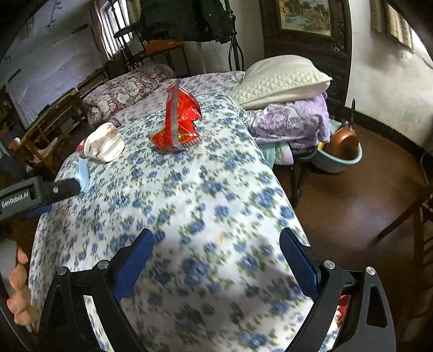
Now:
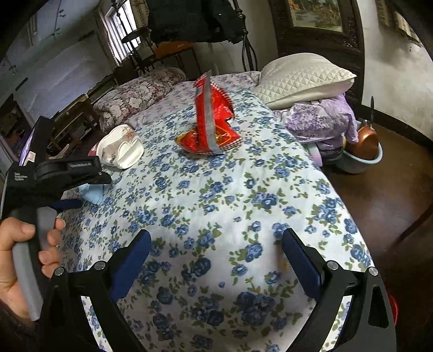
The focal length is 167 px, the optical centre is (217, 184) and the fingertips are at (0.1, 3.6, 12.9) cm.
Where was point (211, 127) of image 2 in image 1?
[175, 128]
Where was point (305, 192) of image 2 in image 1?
[246, 182]
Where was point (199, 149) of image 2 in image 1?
[166, 146]
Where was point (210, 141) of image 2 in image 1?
[174, 139]
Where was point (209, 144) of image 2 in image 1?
[173, 142]
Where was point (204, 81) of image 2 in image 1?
[174, 88]
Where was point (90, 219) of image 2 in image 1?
[77, 204]
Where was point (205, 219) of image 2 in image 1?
[164, 201]
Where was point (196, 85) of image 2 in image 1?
[168, 91]
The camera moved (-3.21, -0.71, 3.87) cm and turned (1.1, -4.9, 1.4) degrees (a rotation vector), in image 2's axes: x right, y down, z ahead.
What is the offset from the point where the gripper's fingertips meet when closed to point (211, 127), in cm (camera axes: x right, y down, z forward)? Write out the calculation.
Match in image 1: (175, 128)
Lens distortion: too large to triangulate
Estimated depth ~ 17.3 cm
Right of the camera ~ -0.6 cm
Down from the camera ~ -6.2 cm
Offset = (right, down, depth) - fingertips = (-0.6, -6.2, 17.3) - (0.1, 3.6, 12.9) = (-0.7, -9.8, 4.4) cm
Between the fingers? no
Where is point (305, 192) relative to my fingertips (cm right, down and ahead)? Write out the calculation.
Match in image 1: (246, 182)
Lens distortion: too large to triangulate
Estimated depth ~ 13.5 cm
Right of the camera ~ 7.9 cm
Down from the camera ~ 0.7 cm
Offset = (right, down, depth) - fingertips = (7.9, 0.7, 13.5) - (0.1, 3.6, 12.9) = (7.8, -2.9, 0.6) cm
Between the fingers? no
